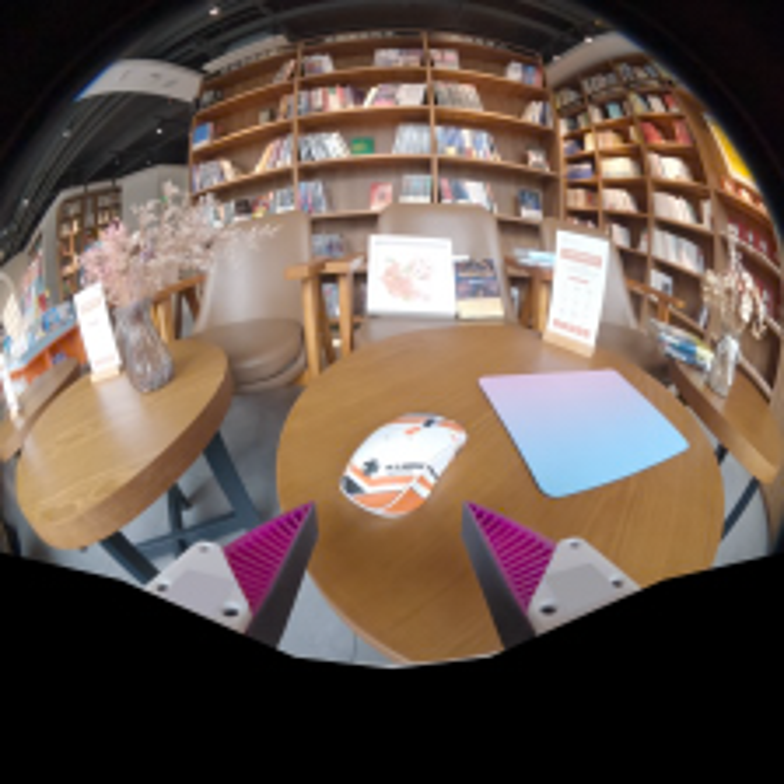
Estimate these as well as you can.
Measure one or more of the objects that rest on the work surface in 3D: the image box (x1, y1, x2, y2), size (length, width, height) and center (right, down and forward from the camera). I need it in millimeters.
- white orange computer mouse: [340, 413, 466, 518]; [110, 59, 34]; [12, 58, 250] mm

